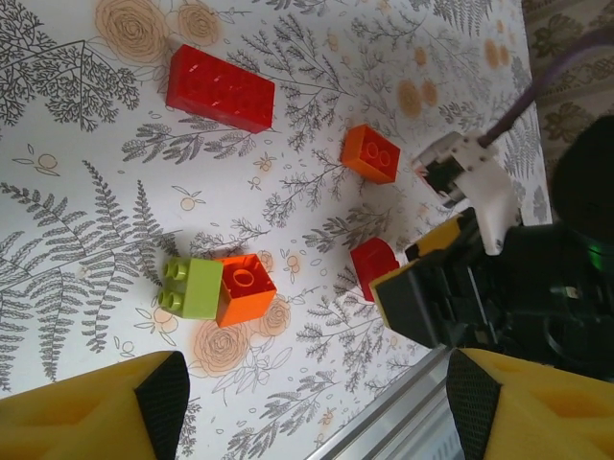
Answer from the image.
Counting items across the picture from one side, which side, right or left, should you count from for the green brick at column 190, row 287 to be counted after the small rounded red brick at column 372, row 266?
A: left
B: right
B
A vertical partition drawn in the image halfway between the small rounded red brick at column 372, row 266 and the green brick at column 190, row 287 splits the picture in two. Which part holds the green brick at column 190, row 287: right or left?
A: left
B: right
A
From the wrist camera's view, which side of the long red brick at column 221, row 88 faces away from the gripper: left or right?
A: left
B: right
A
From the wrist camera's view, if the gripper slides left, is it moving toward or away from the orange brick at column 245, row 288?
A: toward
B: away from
A
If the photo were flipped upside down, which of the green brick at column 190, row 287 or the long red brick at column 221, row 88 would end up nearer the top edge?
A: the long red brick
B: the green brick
B
